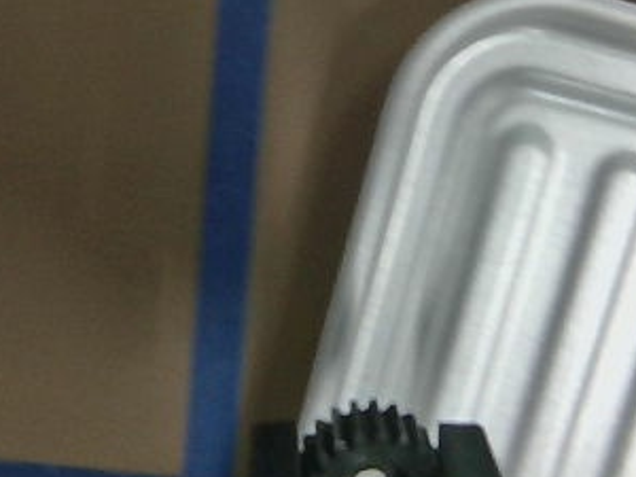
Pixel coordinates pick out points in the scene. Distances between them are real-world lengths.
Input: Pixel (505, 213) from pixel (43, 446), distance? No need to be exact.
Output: 10 centimeters
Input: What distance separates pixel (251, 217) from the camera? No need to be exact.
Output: 18 centimeters
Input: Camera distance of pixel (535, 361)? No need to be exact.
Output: 19 centimeters
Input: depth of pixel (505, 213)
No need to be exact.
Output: 19 centimeters
